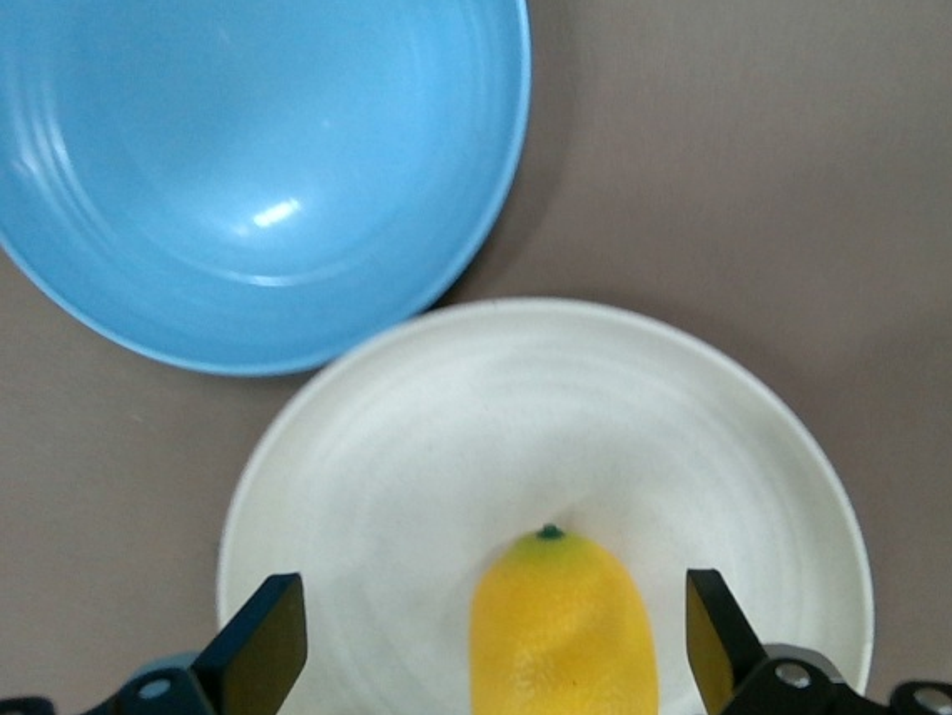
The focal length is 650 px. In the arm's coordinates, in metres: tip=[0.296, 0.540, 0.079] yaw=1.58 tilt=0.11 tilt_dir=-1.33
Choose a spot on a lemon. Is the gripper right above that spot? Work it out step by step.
Lemon: at (562, 638)
Where the gripper would land: (527, 485)
Error right in the image: about 0.016 m
Error up in the image: about -0.020 m
Image right, in the arm's axes = (cos(yaw), sin(yaw)) = (cos(1.58), sin(1.58)) = (-0.009, 1.000)
Image up, in the arm's axes = (-sin(yaw), cos(yaw)) = (-1.000, -0.009)
Move = error right * image right + error up * image up = 0.016 * (-0.009, 1.000) + (-0.020) * (-1.000, -0.009) = (0.020, 0.016) m
Target = tip + move = (0.296, 0.540) + (0.020, 0.016) = (0.316, 0.556) m
Distance to move = sqrt(0.020^2 + 0.016^2) = 0.026 m
Lined up (within 0.02 m)? 0.026 >= 0.02, so no
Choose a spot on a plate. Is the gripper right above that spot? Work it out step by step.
Plate: at (416, 445)
Where the gripper would land: (527, 485)
Error right in the image: about -0.039 m
Error up in the image: about 0.015 m
Image right, in the arm's axes = (cos(yaw), sin(yaw)) = (cos(1.58), sin(1.58)) = (-0.009, 1.000)
Image up, in the arm's axes = (-sin(yaw), cos(yaw)) = (-1.000, -0.009)
Move = error right * image right + error up * image up = -0.039 * (-0.009, 1.000) + 0.015 * (-1.000, -0.009) = (-0.015, -0.039) m
Target = tip + move = (0.296, 0.540) + (-0.015, -0.039) = (0.281, 0.501) m
Distance to move = sqrt((-0.015)^2 + (-0.039)^2) = 0.042 m
Lined up (within 0.02 m)? 0.042 >= 0.02, so no
